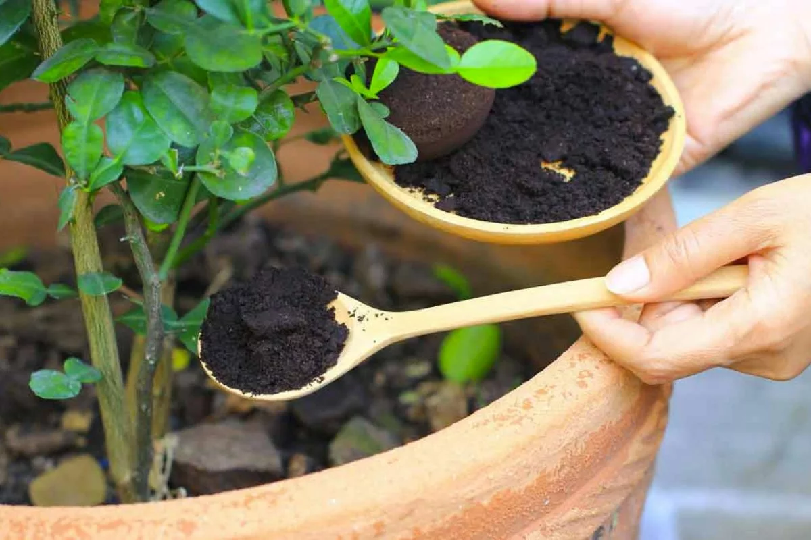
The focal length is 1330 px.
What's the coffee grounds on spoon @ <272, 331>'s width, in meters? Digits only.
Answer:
0.050
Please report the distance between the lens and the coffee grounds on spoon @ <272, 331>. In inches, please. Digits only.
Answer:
18.5
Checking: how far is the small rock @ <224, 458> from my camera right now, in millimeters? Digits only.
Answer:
572
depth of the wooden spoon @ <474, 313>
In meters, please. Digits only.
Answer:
0.478
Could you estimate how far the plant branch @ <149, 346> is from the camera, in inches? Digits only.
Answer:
18.4
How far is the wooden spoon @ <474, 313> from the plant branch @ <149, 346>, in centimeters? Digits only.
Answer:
11.6
